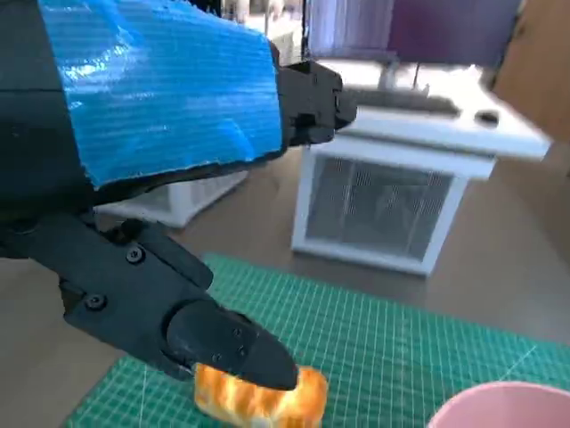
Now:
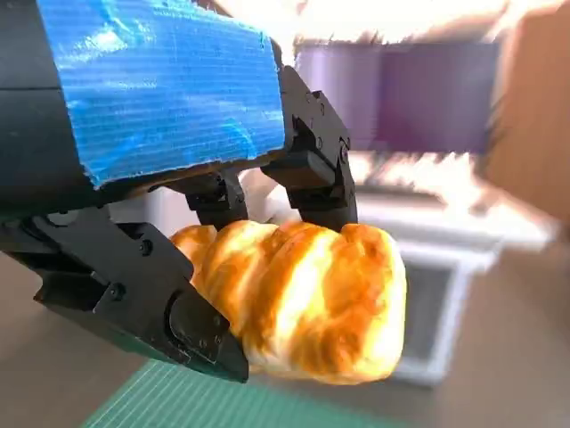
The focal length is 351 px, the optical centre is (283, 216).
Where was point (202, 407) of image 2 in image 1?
[248, 293]
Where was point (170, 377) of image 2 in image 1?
[220, 272]
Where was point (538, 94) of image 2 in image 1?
out of view
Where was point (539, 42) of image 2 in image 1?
out of view
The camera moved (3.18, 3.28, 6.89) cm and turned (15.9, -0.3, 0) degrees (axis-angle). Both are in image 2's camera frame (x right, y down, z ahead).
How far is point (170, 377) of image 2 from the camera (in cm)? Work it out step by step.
In image 1: (220, 272)
Lens distortion: small
With the camera's turn undone = (220, 272) rotated by (-15.9, 0.3, 0) degrees = (216, 379)
Shift in x = 216 − 170 = 46 px
Pixels from centre = 216 − 283 = -67 px
Depth = (focal length × move right − pixels from centre × move ahead) ÷ shift = (351 × 3.18 − (-67) × 6.89) ÷ 46 = (1116.18 − (-461.63)) ÷ 46 = 1577.81 ÷ 46 = 34.3 cm
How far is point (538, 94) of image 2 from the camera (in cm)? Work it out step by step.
In image 1: out of view, so can't triangulate
Estimated depth ≈ 287.4 cm
